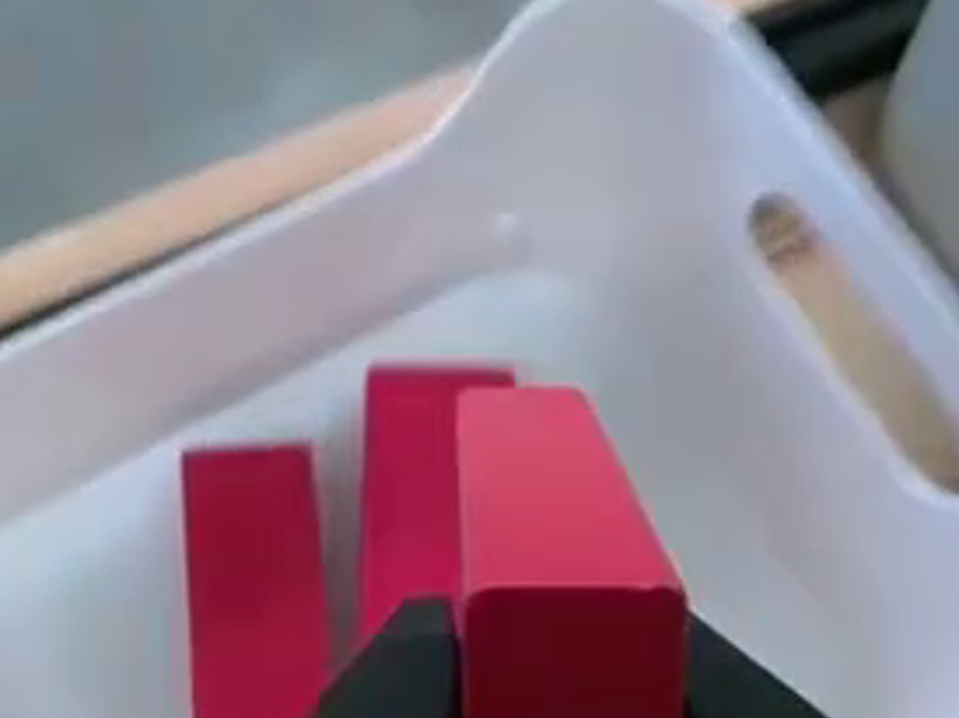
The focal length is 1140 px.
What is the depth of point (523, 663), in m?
0.078
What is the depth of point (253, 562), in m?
0.209
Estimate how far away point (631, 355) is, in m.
0.239
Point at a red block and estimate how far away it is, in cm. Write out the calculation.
Position in the image: (575, 604)
Edges: (463, 675), (680, 675)
Span in pixels = 680 - 463 = 217 px
Physical span ≈ 1.5 cm
Depth = focal length · physical span / span in pixels = 1140 · 1.5 / 217 = 7.9 cm
